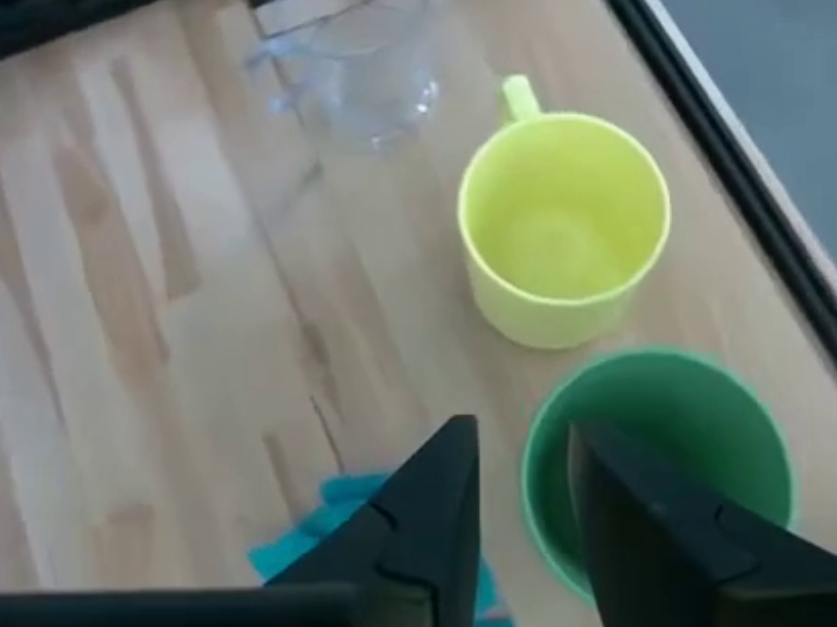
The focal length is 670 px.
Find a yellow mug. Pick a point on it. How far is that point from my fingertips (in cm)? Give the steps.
Where the fingertips would meet: at (540, 443), depth ≈ 10.9 cm
Yellow mug: at (564, 203), depth ≈ 31.7 cm
Forward = object depth − fingertip depth = 31.7 − 10.9 = 20.8 cm
Right of the fingertips ≈ 3.2 cm
Down from the fingertips ≈ -7.9 cm
Straight-line distance = √(forward² + right² + down²) = √(20.8² + 3.2² + (-7.9)²) = 22.5 cm
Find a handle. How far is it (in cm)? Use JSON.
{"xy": [523, 109], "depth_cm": 29.2}
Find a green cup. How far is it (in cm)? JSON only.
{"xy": [654, 391], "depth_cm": 23.4}
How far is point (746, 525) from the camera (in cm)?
7.0
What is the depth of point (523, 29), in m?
0.400
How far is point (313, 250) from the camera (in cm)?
52.2
